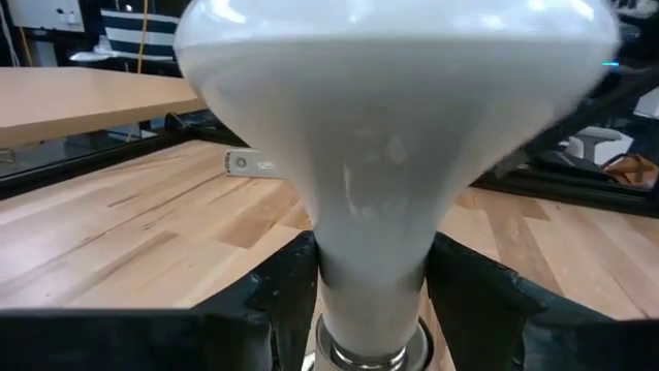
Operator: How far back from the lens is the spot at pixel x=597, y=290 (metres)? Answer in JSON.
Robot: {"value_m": 0.266}
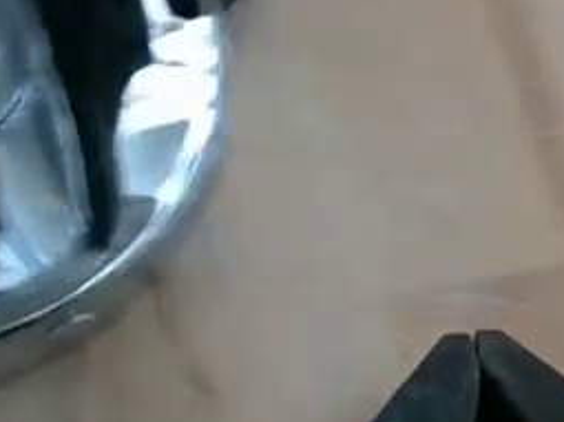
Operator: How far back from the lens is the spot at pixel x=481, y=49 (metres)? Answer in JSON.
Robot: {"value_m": 0.150}
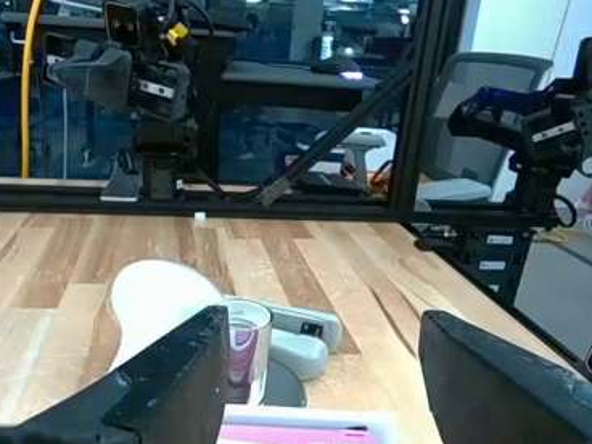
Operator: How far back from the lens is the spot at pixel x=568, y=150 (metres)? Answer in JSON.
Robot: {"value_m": 0.604}
